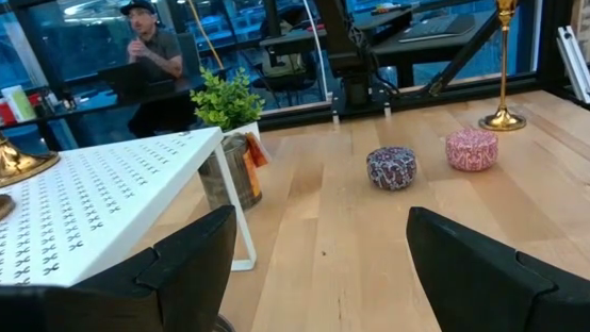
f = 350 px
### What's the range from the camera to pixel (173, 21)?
The camera is 343.2cm from pixel (173, 21).

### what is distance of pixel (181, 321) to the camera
That's 6.8cm.

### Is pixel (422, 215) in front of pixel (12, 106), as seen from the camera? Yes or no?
Yes

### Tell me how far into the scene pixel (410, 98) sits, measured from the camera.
About 73.6cm from the camera.

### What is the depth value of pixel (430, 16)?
The depth is 147.3cm.

